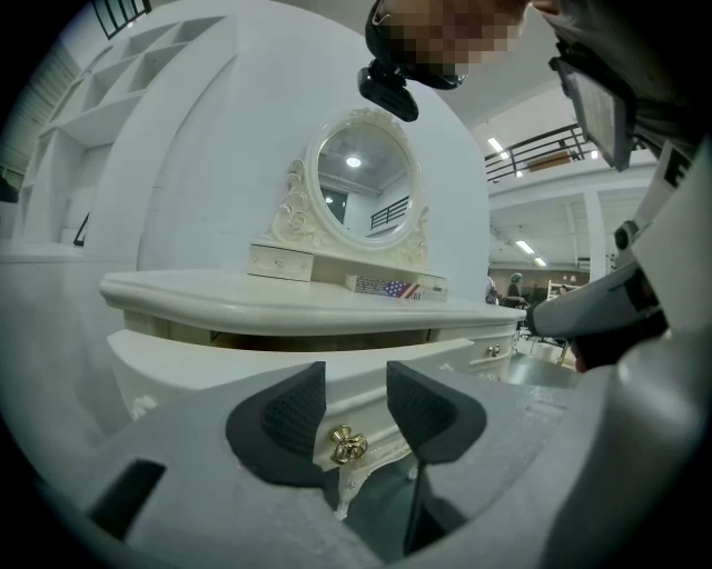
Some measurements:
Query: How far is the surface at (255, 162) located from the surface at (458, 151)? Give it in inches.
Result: 49.4
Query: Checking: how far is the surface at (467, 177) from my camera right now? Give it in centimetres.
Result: 93.3
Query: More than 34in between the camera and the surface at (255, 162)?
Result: No
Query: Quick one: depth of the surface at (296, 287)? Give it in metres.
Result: 0.311
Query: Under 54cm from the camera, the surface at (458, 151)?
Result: No
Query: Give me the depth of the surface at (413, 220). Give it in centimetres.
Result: 71.4
